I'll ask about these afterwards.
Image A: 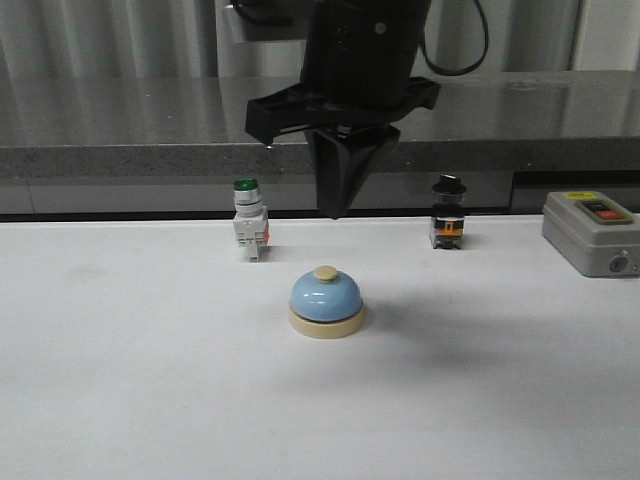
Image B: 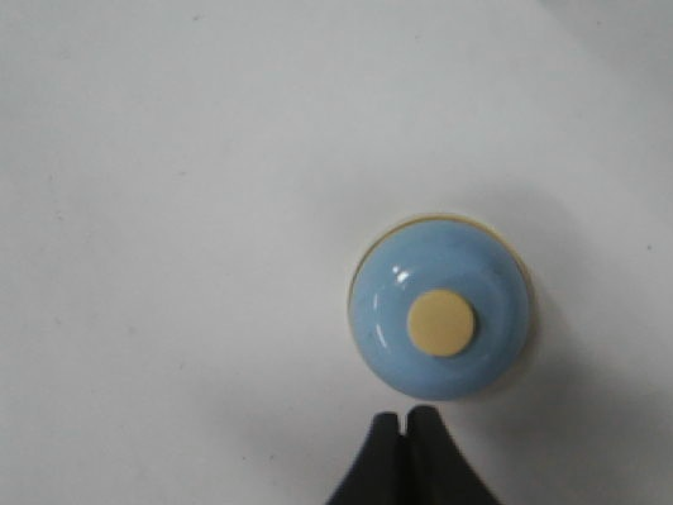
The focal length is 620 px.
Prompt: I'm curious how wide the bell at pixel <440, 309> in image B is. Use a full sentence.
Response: The width across the bell at pixel <440, 309> in image B works out to 5.9 cm.

